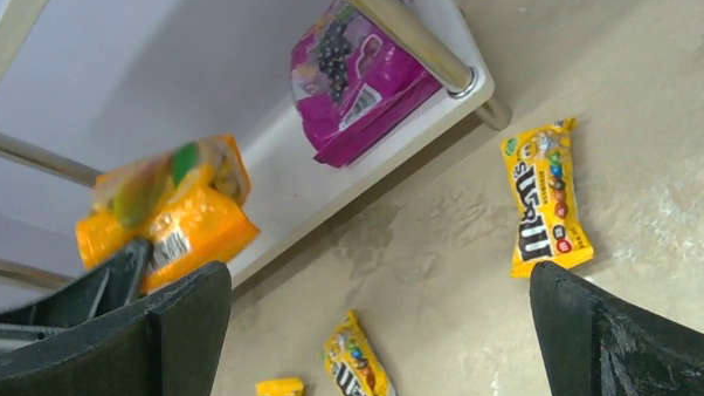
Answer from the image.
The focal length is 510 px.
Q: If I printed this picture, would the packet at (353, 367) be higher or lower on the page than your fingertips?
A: lower
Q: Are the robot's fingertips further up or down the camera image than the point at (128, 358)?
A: up
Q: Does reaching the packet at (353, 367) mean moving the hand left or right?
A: left
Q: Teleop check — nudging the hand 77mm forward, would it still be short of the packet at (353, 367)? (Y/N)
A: Y
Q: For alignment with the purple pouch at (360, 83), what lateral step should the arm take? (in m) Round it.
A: left 0.02m
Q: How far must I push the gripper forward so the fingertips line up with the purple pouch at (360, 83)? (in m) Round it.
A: around 0.28m
